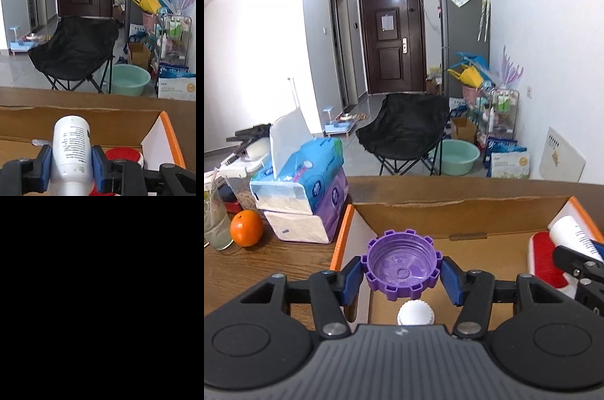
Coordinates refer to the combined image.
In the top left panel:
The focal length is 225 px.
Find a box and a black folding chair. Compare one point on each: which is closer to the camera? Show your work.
Box: at (59, 110), depth ≈ 31.2 cm
Black folding chair: at (74, 52), depth ≈ 160.8 cm
Comparison: 31.2 < 160.8
Closer to the camera: box
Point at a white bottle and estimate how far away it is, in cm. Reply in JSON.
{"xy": [72, 151], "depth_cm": 12.7}
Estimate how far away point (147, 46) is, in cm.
208.5
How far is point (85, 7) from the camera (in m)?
4.38
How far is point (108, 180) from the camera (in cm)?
9.4
